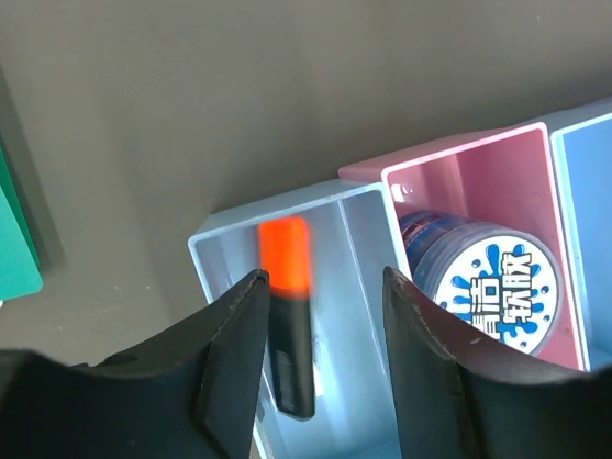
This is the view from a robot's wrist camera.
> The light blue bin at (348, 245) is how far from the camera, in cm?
23.2cm.
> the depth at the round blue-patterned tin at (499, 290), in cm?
17.4cm.
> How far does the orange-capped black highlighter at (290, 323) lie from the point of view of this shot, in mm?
206mm.
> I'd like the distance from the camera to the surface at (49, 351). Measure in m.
0.213m.
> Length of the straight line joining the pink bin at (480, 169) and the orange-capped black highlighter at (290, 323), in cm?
12.4cm.
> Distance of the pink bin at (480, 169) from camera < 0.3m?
Yes.
